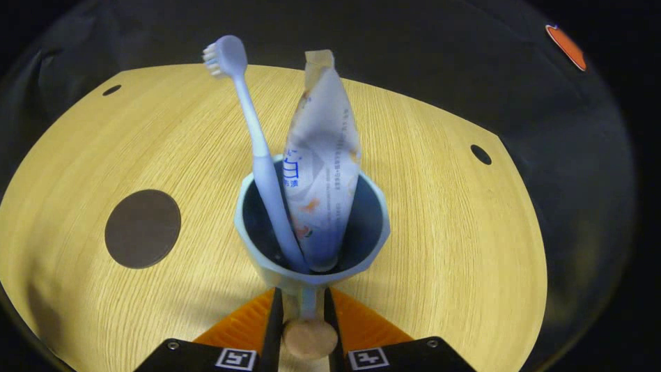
Camera distance of point <232, 138>, in cm?
approx. 24.8 cm

What is the Euclidean distance between point <196, 125> and point <423, 132>, in cm?
approx. 35.4 cm

farther from camera: point <223, 301> than point <423, 132>?
no

Point <298, 90> is how far from the camera, in cm?
approx. 35.6 cm

How much distance separates the camera from point <160, 104>, in cm?
approx. 27.3 cm

